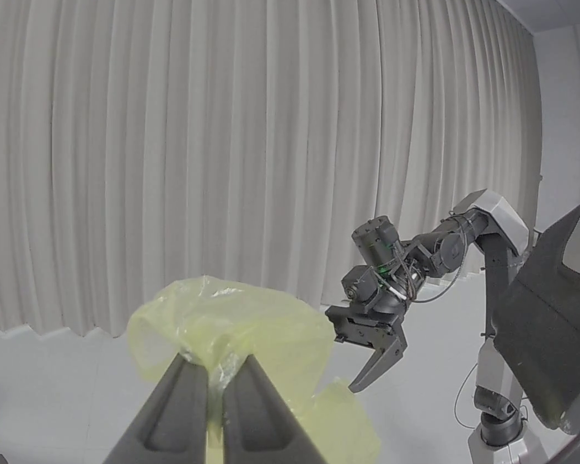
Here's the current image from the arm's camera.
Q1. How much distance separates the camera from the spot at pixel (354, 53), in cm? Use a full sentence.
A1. The z-distance from the camera to the spot at pixel (354, 53) is 141.4 cm.

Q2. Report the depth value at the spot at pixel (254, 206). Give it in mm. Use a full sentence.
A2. The depth of the spot at pixel (254, 206) is 1409 mm.

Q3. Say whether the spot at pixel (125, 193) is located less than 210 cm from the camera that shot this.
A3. Yep.

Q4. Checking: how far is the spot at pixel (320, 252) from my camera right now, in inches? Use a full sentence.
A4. The spot at pixel (320, 252) appears at a camera distance of 64.8 in.

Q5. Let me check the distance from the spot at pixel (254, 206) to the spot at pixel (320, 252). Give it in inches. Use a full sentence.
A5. As the crow flies, the spot at pixel (254, 206) to the spot at pixel (320, 252) is 18.9 in.

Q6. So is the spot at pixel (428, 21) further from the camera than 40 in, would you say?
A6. Yep.

